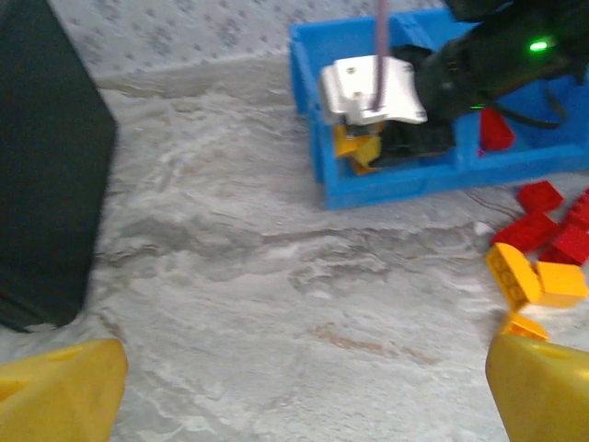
Relative to the gripper, which way, right or left in the camera view, is the square yellow brick seen at <563, 284>'s sideways misalignment?
Answer: Right.
In a 1x2 grid whose cells are indexed by decreasing x, which cell contains the blue tray seen at <540, 152>, column 0 or column 1?
Answer: Column 0.
If the square yellow brick seen at <563, 284> were moved to the opposite side of the gripper, would it then be to the left of the gripper from the camera's view?
Answer: Yes.
